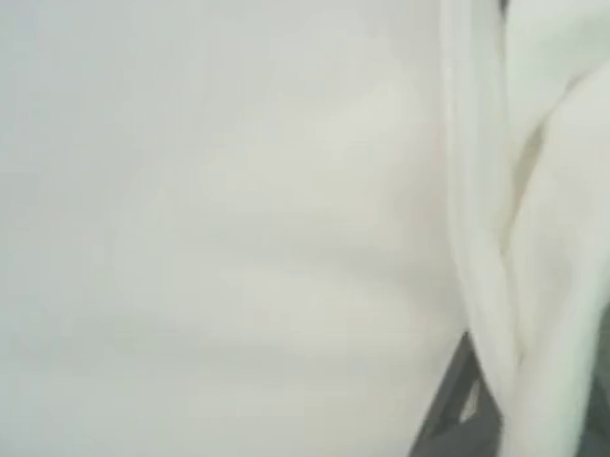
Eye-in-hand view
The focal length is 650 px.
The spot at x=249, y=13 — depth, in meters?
Close to 0.134 m.
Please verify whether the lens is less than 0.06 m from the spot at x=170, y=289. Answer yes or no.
no
